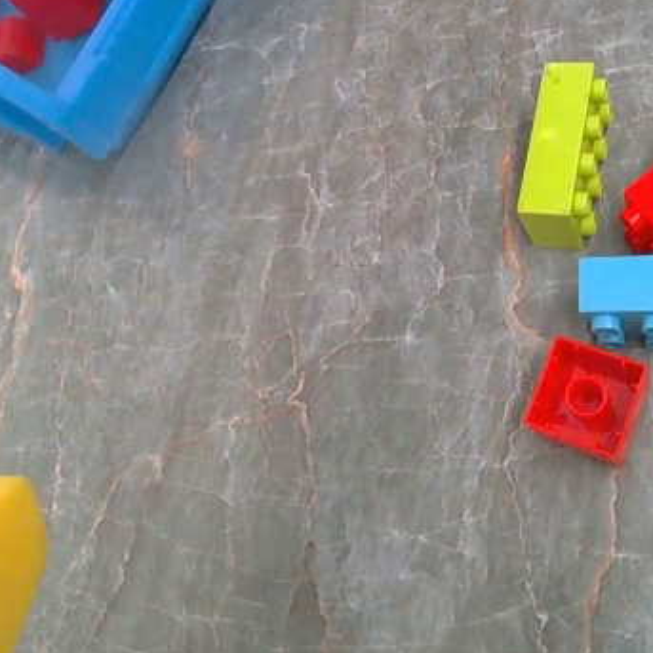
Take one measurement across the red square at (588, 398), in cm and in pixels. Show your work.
Actual size ~ 3.3 cm
Edge pixels: (571, 446), (606, 352)
Size in the image = sqrt((606 - 571)**2 + (446 - 352)**2) = 100 px
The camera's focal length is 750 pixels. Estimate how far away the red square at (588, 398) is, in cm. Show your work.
Depth = focal length * actual size / size in the image = 750 * 3.3 / 100 = 24.8 cm
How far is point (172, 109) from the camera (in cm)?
39.8
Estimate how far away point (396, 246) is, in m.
0.315
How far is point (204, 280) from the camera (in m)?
0.343
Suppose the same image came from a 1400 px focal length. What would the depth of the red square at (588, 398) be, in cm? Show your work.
Depth = focal length * actual size / size in the image = 1400 * 3.3 / 100 = 46.2 cm
